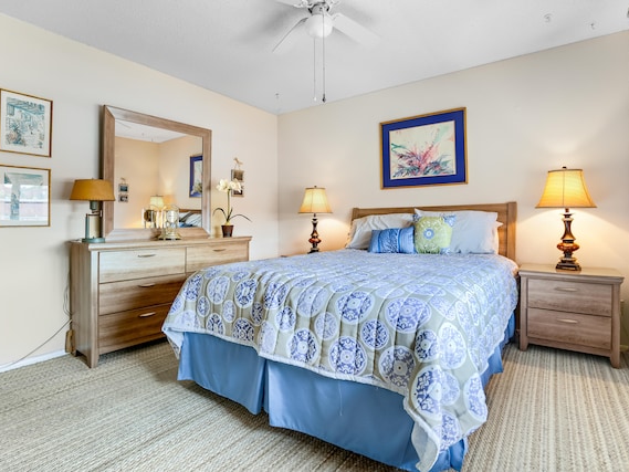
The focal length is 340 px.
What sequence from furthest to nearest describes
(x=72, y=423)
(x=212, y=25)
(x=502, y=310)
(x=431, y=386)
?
(x=212, y=25) > (x=502, y=310) > (x=72, y=423) > (x=431, y=386)

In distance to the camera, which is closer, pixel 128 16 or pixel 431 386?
pixel 431 386

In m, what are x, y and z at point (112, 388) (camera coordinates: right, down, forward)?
(-1.30, 0.98, 2.16)

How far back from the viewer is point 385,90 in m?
3.90

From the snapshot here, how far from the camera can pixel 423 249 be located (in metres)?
3.05

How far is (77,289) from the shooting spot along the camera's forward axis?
2.63 metres

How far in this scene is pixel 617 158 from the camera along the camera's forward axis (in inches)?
109

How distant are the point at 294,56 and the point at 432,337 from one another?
2.81 meters

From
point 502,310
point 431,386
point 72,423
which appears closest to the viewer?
point 431,386

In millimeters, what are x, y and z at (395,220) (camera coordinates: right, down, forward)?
(832, -160, 3529)

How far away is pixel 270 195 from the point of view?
15.7ft

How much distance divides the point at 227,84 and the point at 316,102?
1.17m

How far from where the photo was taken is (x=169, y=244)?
9.74 ft

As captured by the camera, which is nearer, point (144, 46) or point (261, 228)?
point (144, 46)

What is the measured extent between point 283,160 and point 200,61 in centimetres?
185

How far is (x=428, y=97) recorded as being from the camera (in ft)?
11.9

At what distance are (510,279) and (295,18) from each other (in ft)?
8.20

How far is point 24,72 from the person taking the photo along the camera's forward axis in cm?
252

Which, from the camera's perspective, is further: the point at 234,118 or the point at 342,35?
the point at 234,118

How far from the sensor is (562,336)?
260cm

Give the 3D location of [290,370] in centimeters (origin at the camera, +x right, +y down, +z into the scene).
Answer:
(-12, 64, 162)

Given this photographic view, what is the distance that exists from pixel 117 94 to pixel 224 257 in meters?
1.79

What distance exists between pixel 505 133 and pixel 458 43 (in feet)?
3.09
